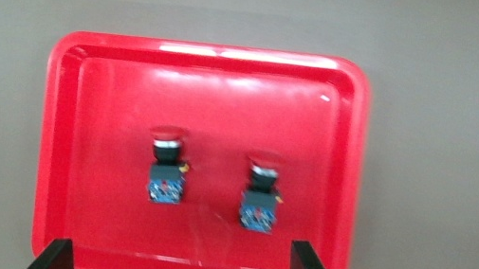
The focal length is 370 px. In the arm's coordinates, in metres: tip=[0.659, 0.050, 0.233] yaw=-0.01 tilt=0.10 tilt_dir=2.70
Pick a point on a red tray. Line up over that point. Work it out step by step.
Red tray: at (294, 105)
Spot straight below the gripper: (216, 155)
Gap right in the picture: about 0.083 m
Gap up in the picture: about 0.053 m
Picture right, in the arm's axes = (cos(yaw), sin(yaw)) = (cos(-0.01), sin(-0.01)) = (1.000, -0.010)
Picture up, in the arm's axes = (-sin(yaw), cos(yaw)) = (0.010, 1.000)
Move = gap right * picture right + gap up * picture up = 0.083 * (1.000, -0.010) + 0.053 * (0.010, 1.000) = (0.084, 0.052) m
New position = tip + move = (0.659, 0.050) + (0.084, 0.052) = (0.743, 0.102) m
Length of the move = sqrt(0.084^2 + 0.052^2) = 0.099 m
Already lined up (within 0.02 m)? 0.099 >= 0.02, so no
